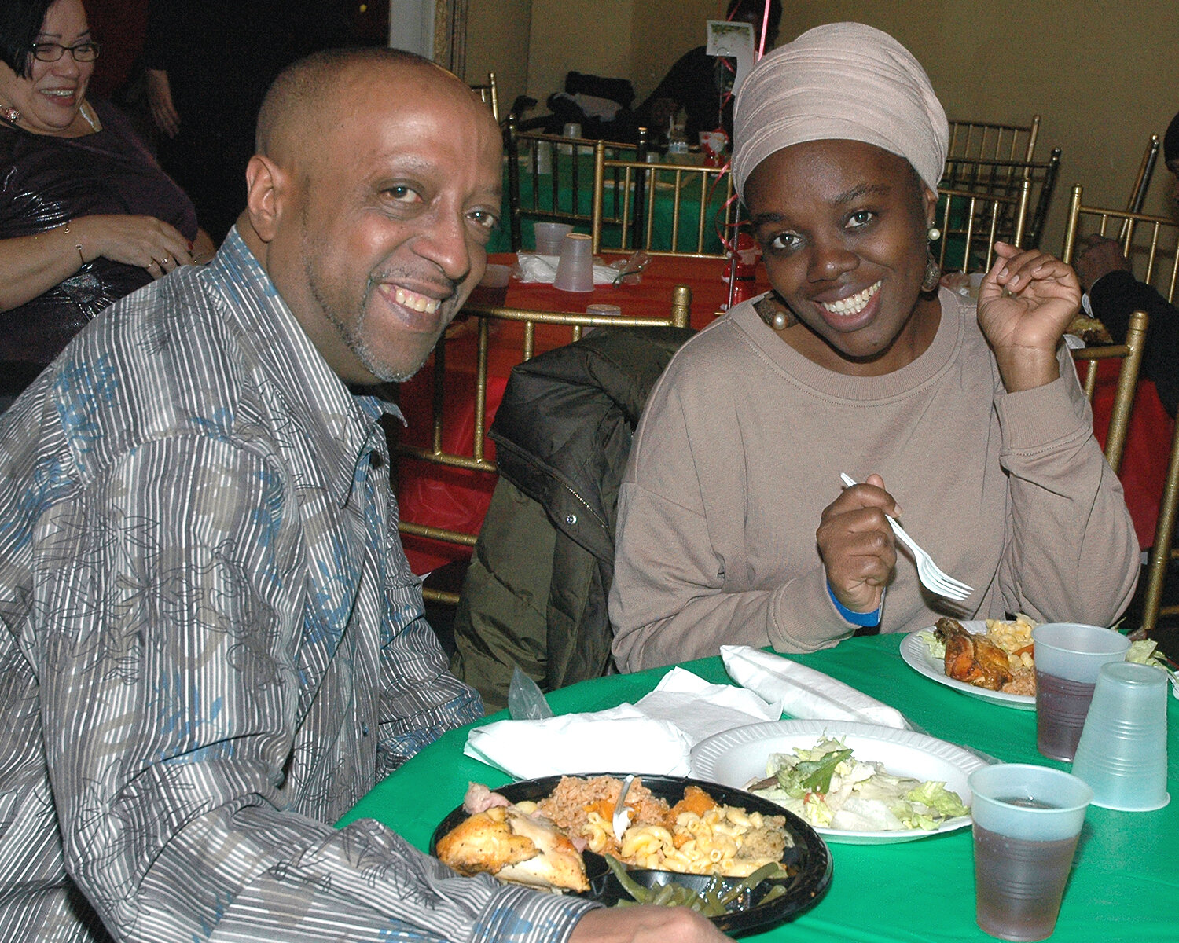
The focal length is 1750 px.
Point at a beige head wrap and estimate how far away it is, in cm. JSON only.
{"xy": [841, 100], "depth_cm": 185.3}
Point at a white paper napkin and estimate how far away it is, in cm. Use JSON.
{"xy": [622, 732], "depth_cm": 141.1}
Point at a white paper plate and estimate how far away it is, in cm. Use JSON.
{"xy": [862, 739], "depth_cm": 143.3}
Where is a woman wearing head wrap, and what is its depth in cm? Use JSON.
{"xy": [861, 401], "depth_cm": 190.9}
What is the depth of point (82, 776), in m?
1.142
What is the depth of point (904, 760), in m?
1.413
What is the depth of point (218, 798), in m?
1.149
